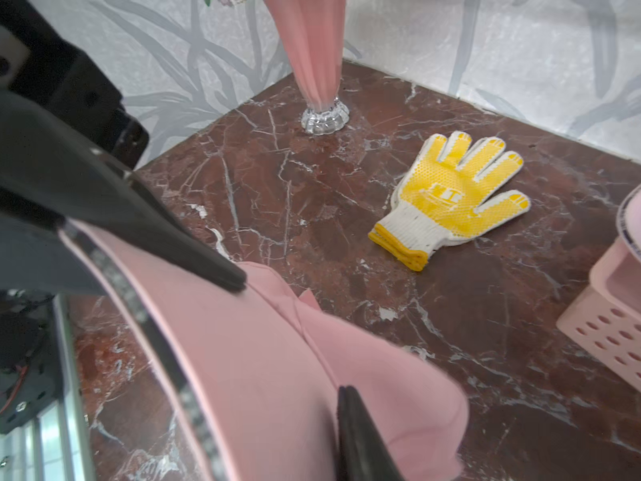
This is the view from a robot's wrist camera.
The distance between the lens and the spot at pixel (167, 183) is fifty-one centimetres.
The front-to-back separation from the spot at pixel (16, 323) back to the spot at pixel (514, 29) is seven centimetres.
Looking through the camera, the spot at pixel (153, 78) is about fifty-five centimetres away.
The distance from the camera to the spot at pixel (592, 353) is twenty-six centimetres.
Relative to the camera, the spot at pixel (538, 25) sits at a depth of thirty-nine centimetres.
The spot at pixel (597, 144) has a depth from the camera of forty-one centimetres.
A straight line from the spot at pixel (167, 183) to the spot at pixel (16, 323) would be twenty-nine centimetres long.
